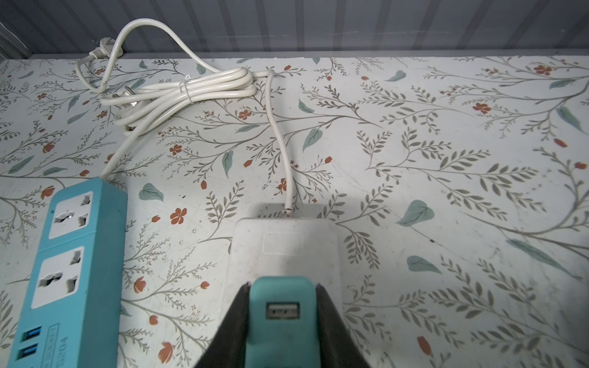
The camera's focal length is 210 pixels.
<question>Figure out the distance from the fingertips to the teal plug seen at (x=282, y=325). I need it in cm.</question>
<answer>Around 2.0 cm, I'd say.</answer>
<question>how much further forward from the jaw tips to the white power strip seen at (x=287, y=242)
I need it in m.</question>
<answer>Close to 0.052 m.</answer>
